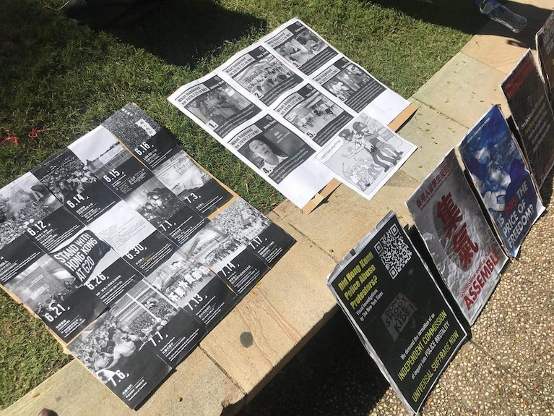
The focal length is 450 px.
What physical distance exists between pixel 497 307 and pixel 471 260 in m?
0.36

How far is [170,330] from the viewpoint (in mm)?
2258

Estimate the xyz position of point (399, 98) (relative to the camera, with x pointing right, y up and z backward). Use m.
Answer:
(0.91, 0.81, -3.38)

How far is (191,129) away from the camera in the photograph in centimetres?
295

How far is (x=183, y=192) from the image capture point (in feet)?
8.84

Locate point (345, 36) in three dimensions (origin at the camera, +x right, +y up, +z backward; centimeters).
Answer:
(56, 139, -370)

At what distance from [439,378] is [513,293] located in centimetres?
78

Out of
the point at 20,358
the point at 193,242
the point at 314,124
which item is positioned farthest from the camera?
the point at 314,124

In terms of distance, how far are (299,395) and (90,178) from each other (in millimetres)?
1690

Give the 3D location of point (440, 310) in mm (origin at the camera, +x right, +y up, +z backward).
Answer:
(927, -578, -2590)

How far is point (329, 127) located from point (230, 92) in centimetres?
74

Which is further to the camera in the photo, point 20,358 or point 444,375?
point 444,375

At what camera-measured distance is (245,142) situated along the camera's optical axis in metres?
2.97

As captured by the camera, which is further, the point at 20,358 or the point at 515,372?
the point at 515,372

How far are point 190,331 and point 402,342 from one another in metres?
1.11

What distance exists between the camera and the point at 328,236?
8.76 feet

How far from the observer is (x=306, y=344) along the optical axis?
264cm

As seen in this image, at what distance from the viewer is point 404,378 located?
237 cm

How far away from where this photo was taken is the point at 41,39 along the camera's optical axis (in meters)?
3.09

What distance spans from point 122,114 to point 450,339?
239cm

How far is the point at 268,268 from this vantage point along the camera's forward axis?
8.26 ft

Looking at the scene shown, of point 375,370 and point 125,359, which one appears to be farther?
point 375,370

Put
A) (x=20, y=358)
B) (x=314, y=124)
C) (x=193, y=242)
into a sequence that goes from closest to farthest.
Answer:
(x=20, y=358)
(x=193, y=242)
(x=314, y=124)
